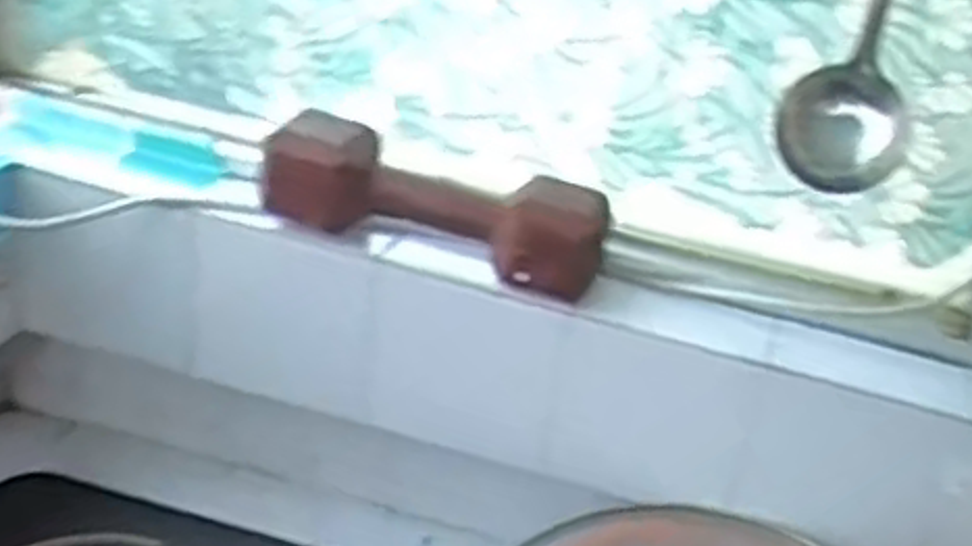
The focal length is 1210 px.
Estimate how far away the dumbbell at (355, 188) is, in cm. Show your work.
Endpoints: (262, 154), (604, 254)
Actual span ≈ 26.6 cm
Apparent span = √((604 − 262)² + (254 − 154)²) = 356 px
Depth = focal length × actual span ÷ apparent span = 1210 × 26.6 ÷ 356 = 90.4 cm
